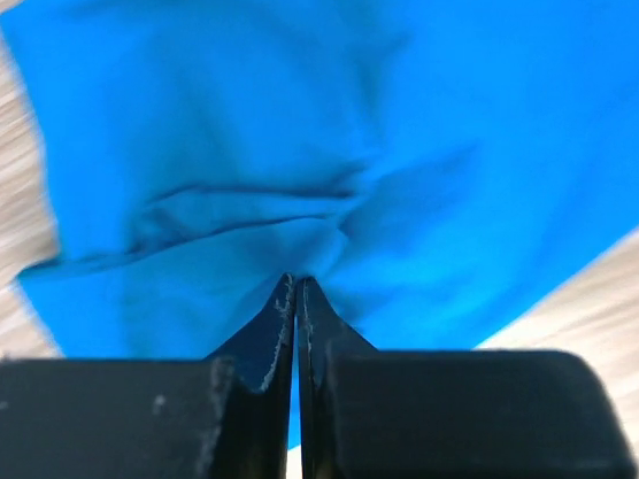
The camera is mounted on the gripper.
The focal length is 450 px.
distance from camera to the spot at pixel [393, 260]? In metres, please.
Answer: about 0.160m
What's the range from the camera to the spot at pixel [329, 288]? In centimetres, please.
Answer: about 16.5cm
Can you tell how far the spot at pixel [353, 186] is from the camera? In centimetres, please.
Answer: about 15.1cm
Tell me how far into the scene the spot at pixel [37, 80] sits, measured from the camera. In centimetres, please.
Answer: about 13.8cm
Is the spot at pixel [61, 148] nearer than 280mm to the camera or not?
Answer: yes
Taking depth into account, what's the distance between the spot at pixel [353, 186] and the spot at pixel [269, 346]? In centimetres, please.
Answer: about 7.6cm
